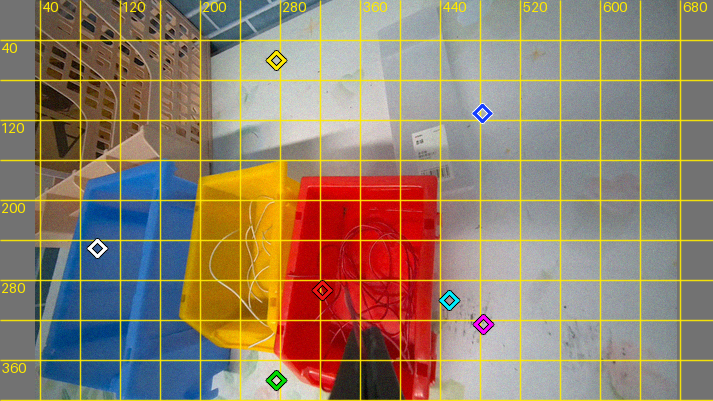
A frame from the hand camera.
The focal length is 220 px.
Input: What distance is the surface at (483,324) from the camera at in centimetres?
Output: 20.4 cm
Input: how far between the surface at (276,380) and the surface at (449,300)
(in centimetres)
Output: 21.4 cm
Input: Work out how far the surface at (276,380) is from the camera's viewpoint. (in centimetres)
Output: 26.1 cm
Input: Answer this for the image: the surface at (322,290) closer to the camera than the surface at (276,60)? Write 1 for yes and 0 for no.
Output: 1
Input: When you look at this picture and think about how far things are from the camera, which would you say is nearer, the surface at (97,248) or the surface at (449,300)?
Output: the surface at (449,300)
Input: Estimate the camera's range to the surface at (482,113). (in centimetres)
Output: 24.3 cm
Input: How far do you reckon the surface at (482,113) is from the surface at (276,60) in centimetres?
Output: 33.4 cm
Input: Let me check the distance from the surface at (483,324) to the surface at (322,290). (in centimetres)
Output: 15.4 cm
